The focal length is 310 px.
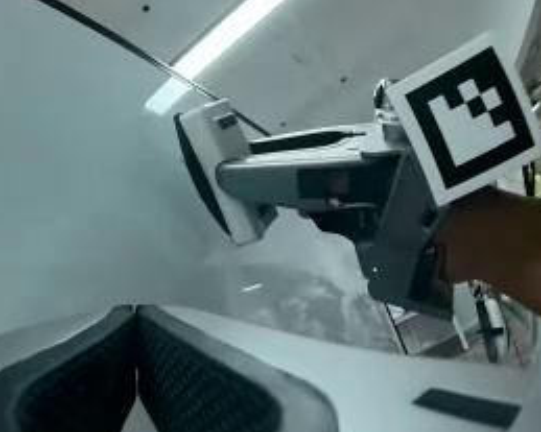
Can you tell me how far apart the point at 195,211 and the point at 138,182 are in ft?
0.216

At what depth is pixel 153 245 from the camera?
205 millimetres

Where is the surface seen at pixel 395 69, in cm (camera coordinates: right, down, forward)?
(207.9, -213.3, 489.6)

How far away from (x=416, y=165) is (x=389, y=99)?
3.9 centimetres

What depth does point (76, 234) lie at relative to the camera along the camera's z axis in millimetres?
148

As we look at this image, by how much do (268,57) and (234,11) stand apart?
1785 mm

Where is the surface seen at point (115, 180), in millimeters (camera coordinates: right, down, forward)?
(-104, -23, 199)

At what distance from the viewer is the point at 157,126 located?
290 mm

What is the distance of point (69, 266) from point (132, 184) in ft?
0.300

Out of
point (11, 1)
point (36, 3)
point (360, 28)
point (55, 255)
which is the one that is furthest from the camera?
point (360, 28)

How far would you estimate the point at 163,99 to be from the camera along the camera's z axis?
335 millimetres

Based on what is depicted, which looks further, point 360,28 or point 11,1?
point 360,28

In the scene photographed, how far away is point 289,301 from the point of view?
0.363 m

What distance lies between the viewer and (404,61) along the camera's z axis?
4.778 metres

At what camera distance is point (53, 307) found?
0.120 meters

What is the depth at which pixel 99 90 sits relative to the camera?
0.750ft

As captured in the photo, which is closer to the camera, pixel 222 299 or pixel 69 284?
pixel 69 284

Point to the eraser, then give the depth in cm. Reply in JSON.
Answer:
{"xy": [216, 174], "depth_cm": 23.2}
